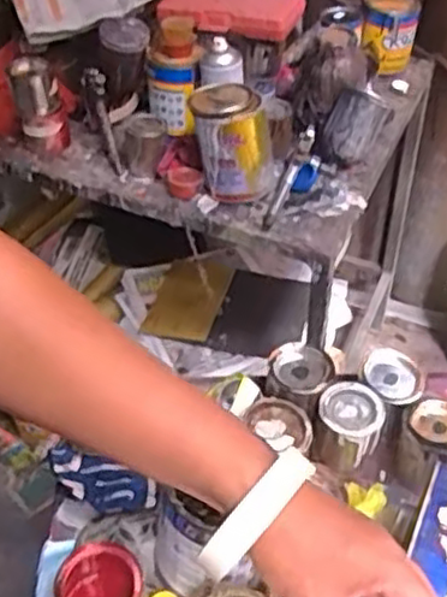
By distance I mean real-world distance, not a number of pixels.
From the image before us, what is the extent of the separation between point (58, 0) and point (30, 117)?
0.671 feet

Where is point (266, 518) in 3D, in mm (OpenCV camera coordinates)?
(24, 122, 444)

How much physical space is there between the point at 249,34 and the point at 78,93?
1.035ft

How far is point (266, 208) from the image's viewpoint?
109.4cm

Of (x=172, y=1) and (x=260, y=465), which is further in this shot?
(x=172, y=1)

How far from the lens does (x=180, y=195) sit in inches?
43.97

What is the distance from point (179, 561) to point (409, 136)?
3.885 feet

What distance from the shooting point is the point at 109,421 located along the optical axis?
1.460 feet

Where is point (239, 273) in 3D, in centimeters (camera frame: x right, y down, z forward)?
(3.5, -5.6, 163.8)

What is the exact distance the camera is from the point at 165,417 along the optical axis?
0.442 metres

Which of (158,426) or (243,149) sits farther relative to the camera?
(243,149)

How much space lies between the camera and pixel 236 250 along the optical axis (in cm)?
164.4

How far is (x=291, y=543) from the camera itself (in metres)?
0.443

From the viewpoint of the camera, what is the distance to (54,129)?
1.199m

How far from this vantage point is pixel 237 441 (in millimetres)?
448

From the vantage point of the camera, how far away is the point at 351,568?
443 millimetres

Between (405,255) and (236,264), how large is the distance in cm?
47.9

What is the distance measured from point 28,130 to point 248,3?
40.5 centimetres

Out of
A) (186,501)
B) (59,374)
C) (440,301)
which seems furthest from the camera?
(440,301)

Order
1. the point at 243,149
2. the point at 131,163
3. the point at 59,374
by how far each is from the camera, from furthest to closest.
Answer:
the point at 131,163
the point at 243,149
the point at 59,374

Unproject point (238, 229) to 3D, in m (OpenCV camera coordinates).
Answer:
(0.021, -0.100, 1.081)

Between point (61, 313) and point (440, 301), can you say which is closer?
point (61, 313)

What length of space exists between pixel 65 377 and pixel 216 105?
2.257 ft
